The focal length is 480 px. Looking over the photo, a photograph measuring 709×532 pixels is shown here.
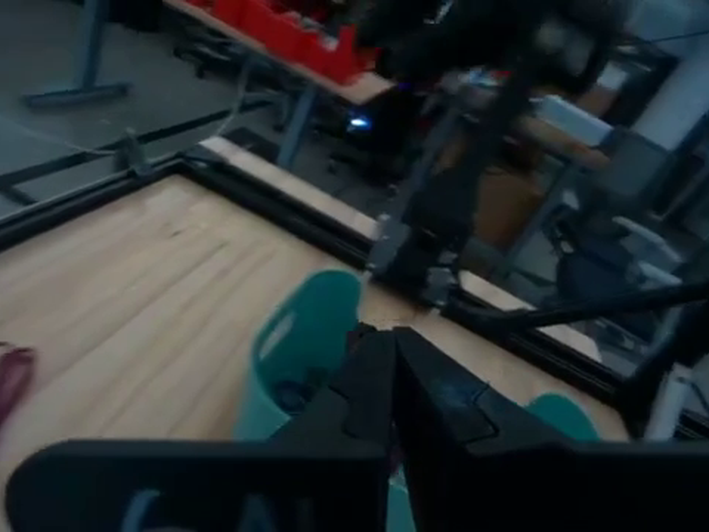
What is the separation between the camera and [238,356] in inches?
17.86

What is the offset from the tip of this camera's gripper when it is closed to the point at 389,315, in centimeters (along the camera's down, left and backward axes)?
(4.4, -3.5, -51.3)

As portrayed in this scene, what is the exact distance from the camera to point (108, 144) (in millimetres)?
2367

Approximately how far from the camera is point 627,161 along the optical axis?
2819 mm

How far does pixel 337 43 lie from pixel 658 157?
2.084 metres

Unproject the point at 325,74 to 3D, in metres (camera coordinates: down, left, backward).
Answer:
(-0.806, 0.122, -2.021)

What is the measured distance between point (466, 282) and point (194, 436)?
0.538 m

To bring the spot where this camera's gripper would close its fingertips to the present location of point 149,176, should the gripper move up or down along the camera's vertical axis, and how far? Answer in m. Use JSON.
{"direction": "up", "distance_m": 0.136}

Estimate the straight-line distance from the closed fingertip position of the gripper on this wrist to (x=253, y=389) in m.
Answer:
0.196

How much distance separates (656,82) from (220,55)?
3.687 metres

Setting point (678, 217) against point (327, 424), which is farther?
point (678, 217)

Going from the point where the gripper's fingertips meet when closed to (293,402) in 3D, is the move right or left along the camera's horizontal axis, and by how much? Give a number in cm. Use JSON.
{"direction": "left", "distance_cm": 6.4}

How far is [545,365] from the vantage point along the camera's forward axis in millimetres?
682

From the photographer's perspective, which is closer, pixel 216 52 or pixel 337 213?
pixel 337 213

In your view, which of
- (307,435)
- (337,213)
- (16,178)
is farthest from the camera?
(16,178)

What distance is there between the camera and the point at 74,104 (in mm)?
2544

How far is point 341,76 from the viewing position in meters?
2.018

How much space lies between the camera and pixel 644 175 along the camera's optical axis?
9.376 ft

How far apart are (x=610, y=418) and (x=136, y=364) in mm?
611

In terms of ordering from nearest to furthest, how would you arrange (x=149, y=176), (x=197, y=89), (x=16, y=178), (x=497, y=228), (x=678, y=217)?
(x=149, y=176) < (x=16, y=178) < (x=497, y=228) < (x=197, y=89) < (x=678, y=217)

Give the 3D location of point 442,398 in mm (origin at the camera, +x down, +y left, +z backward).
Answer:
(20, -13, -72)

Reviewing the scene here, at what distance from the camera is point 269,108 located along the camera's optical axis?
3.713m

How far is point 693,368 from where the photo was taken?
633mm

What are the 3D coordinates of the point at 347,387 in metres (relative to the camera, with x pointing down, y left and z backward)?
(0.019, 0.001, -0.074)

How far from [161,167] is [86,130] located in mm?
2111

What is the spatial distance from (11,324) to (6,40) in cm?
329.4

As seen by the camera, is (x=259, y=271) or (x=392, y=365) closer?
(x=392, y=365)
